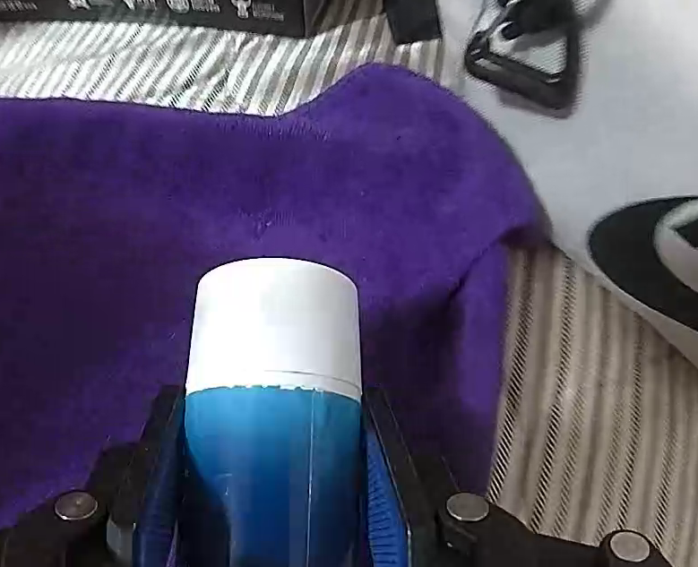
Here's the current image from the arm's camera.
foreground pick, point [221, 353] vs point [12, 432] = Point [221, 353].
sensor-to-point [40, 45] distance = 25.2 cm.
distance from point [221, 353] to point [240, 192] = 9.8 cm.
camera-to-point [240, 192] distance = 18.4 cm.
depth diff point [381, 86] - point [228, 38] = -7.2 cm.
